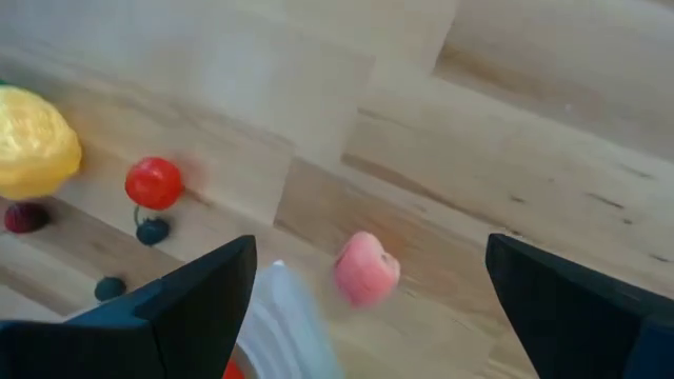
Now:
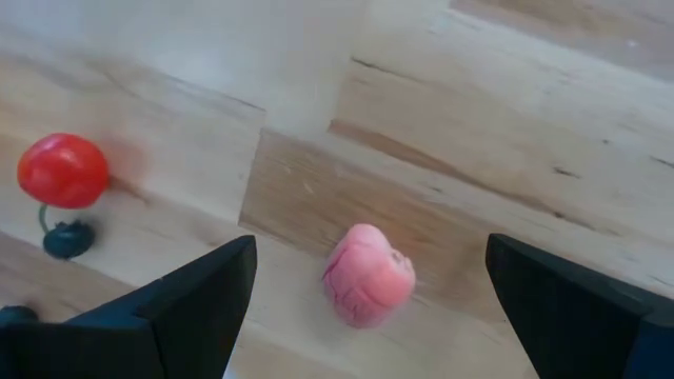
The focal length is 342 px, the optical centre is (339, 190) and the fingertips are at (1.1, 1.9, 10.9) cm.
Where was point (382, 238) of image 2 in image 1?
[376, 242]
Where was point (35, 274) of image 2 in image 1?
[128, 255]
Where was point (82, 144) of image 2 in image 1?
[166, 165]
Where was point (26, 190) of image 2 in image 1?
[130, 196]
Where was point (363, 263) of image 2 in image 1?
[359, 261]
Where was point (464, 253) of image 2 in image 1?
[442, 257]
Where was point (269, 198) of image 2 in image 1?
[296, 208]
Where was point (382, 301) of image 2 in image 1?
[372, 290]
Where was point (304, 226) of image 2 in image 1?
[321, 231]
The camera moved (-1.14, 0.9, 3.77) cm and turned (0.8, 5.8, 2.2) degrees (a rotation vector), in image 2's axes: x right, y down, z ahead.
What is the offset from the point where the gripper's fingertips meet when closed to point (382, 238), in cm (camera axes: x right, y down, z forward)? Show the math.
Match in image 1: (376, 242)
Lens distortion: small
With the camera's turn undone = (376, 242) rotated by (-0.8, -5.8, -2.2) degrees = (343, 246)
Parallax in x = 343 - 382 = -39 px
Pixels from centre = 343 - 339 = 4 px
Depth = (focal length * move right - pixels from centre * move ahead) / parallax = (342 * (-1.14) - 4 * 3.77) / (-39) = (-389.88 - 15.08) / (-39) = -404.96 / (-39) = 10.4 cm
Right of the camera = (x - centre x) * depth / focal length = (382 - 339) * 10.4 / 342 = 1.3 cm
Down from the camera = (y - centre y) * depth / focal length = (238 - 190) * 10.4 / 342 = 1.5 cm
From the fingertips = (right, down, depth) - fingertips = (1.3, 1.5, 10.4) - (1.1, 1.9, 10.9) = (0.2, -0.4, -0.5) cm
Between the fingers? yes
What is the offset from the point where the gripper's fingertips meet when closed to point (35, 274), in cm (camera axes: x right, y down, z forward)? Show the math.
Match in image 1: (128, 255)
Lens distortion: small
With the camera's turn undone = (128, 255) rotated by (-0.8, -5.8, -2.2) degrees = (79, 274)
Parallax in x = 79 - 35 = 44 px
Pixels from centre = 79 - 339 = -260 px
Depth = (focal length * move right - pixels from centre * move ahead) / parallax = (342 * (-1.14) - (-260) * 3.77) / 44 = (-389.88 - (-980.2)) / 44 = 590.32 / 44 = 13.4 cm
Right of the camera ≈ -12.1 cm
Down from the camera ≈ 3.3 cm
From the fingertips = (right, down, depth) - fingertips = (-12.1, 3.3, 13.4) - (1.1, 1.9, 10.9) = (-13.2, 1.4, 2.5) cm
Between the fingers? no
